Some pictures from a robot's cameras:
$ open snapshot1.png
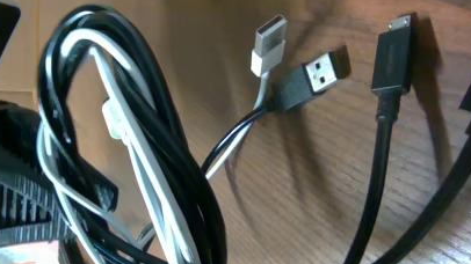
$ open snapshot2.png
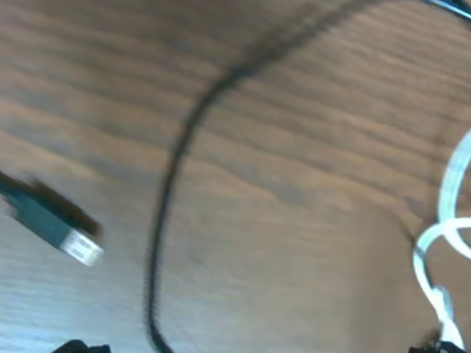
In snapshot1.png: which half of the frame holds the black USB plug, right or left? right
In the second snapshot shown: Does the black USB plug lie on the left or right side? left
